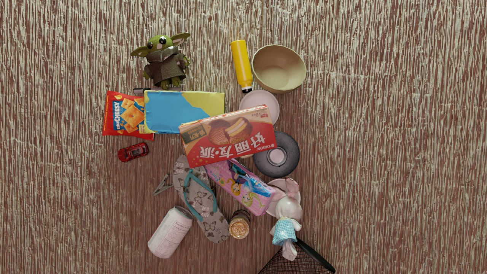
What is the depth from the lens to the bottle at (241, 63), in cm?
98.3
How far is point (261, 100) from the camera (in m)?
0.944
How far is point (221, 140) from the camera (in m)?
0.881
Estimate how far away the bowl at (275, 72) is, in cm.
95.8
